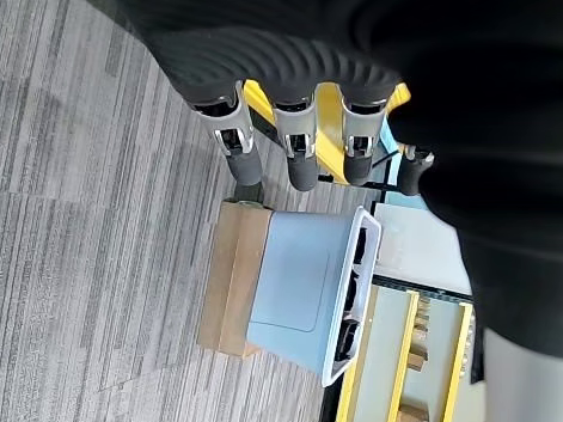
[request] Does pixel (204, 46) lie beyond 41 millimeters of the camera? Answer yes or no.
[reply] Yes.
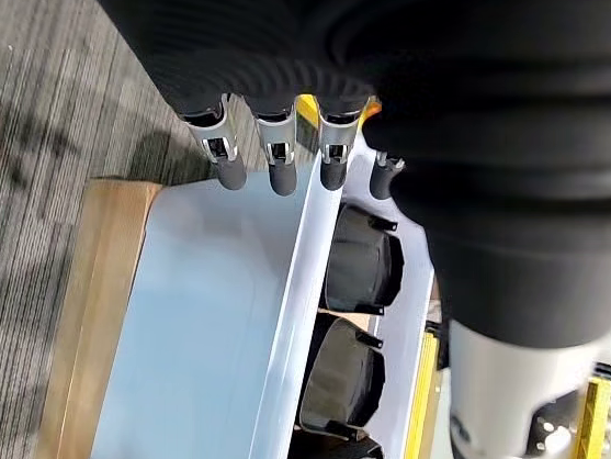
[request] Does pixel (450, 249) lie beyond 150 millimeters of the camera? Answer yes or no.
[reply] No.
